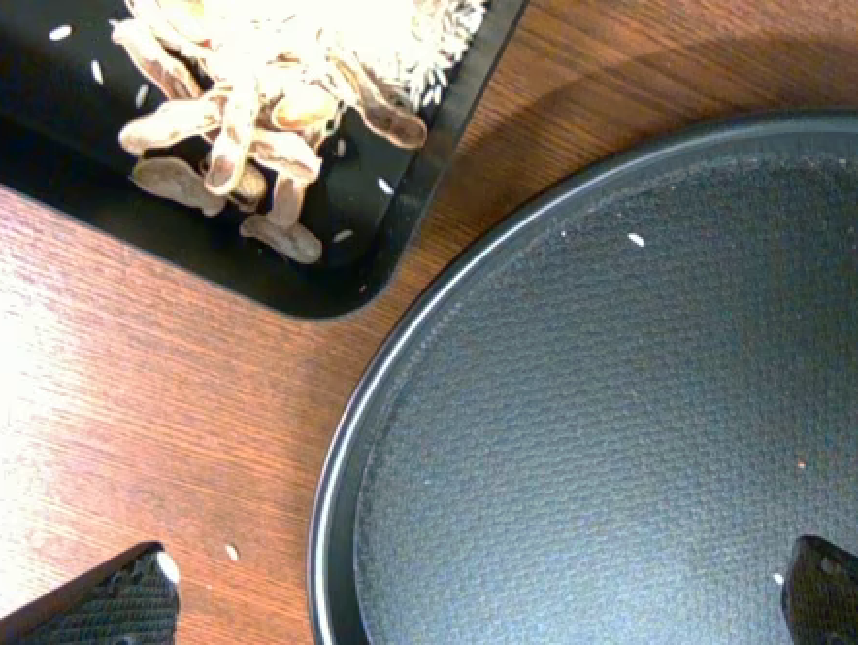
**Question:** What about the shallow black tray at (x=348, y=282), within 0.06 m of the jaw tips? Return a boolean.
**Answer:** false

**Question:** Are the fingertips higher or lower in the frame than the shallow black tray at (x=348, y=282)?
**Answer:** In the frame, the fingertips appear lower than the shallow black tray at (x=348, y=282).

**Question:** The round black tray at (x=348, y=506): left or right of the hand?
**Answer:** Easy: left.

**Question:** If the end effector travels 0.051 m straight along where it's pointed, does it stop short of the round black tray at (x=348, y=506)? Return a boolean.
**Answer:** true

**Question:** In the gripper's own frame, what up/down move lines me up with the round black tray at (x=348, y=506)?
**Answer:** It's 0.084 m down in the gripper's frame.

